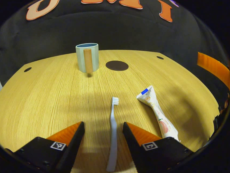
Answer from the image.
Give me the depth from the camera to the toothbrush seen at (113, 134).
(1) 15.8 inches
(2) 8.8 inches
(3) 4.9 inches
(3)
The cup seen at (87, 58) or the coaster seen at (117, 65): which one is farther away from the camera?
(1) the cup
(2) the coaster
(2)
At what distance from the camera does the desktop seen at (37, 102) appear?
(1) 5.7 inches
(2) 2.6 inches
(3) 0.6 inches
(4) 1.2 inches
(1)
